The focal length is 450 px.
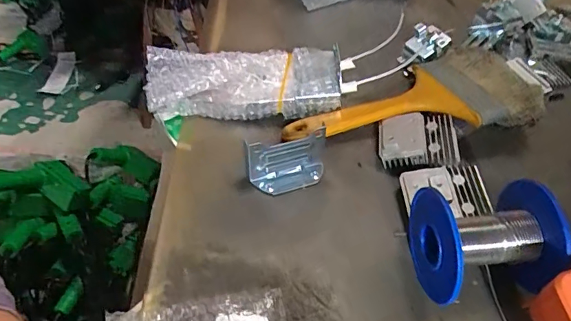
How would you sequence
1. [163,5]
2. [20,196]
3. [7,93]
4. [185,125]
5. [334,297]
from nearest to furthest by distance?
[334,297], [185,125], [20,196], [163,5], [7,93]

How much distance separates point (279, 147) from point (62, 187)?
679 mm

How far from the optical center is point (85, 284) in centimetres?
90.9

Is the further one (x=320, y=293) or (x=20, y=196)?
(x=20, y=196)

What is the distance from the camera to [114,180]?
97.5cm

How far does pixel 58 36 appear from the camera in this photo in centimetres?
158.7

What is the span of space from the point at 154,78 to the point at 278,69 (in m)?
0.098

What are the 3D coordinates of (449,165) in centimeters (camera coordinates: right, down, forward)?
(11.8, 0.4, 32.2)

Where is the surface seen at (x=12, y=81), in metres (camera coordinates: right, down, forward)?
(-0.884, -0.255, 1.444)

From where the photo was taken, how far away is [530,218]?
260 millimetres

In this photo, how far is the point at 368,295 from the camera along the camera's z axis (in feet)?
0.892

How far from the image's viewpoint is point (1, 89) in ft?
4.747

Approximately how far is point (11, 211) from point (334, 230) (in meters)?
0.769

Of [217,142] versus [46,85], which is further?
[46,85]

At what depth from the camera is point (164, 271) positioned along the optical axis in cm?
27.2

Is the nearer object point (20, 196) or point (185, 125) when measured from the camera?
point (185, 125)

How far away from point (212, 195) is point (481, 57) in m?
0.257

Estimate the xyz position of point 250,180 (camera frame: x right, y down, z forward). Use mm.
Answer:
(-25, 14, 320)

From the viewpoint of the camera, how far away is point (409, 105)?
14.07 inches

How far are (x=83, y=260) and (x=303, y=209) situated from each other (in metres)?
0.739

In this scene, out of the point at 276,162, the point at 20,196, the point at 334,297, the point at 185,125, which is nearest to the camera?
the point at 334,297

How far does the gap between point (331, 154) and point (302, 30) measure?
22.4cm

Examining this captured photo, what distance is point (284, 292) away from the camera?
26.8 centimetres
